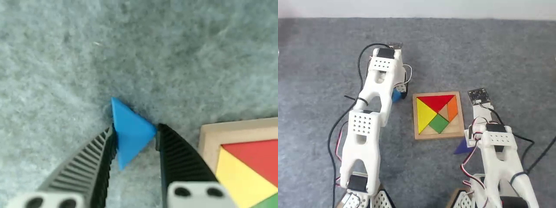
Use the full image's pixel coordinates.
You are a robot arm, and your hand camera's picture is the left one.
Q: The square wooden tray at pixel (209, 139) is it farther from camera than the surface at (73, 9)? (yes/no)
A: Yes
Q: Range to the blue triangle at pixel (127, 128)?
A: 108 mm
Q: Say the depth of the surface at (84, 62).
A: 100 mm
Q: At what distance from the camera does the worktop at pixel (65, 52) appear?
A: 98 mm
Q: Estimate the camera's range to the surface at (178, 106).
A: 113 mm
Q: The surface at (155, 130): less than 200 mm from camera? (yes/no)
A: Yes
